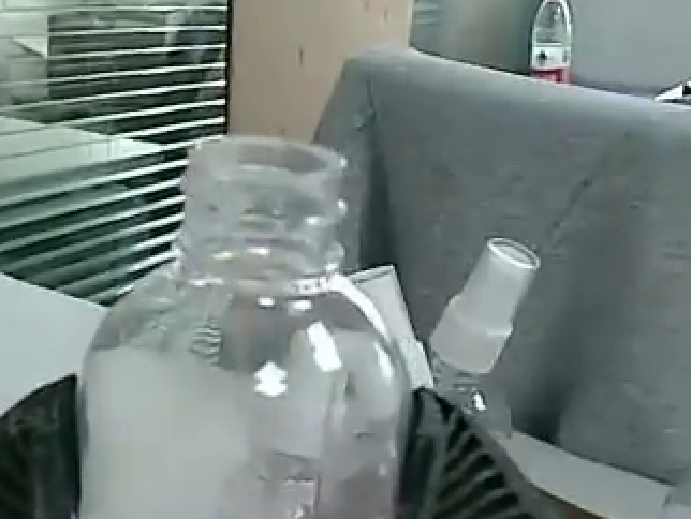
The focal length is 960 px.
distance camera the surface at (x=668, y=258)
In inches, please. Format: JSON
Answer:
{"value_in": 18.2}
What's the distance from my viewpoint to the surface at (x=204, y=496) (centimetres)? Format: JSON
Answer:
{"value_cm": 11.9}
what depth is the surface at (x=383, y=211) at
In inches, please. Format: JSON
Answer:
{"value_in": 21.5}
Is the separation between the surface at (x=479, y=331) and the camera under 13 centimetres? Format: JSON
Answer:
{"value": false}
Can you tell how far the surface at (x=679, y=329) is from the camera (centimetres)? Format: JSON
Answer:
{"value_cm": 47.0}
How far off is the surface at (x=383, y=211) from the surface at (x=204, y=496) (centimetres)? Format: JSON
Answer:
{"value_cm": 43.2}
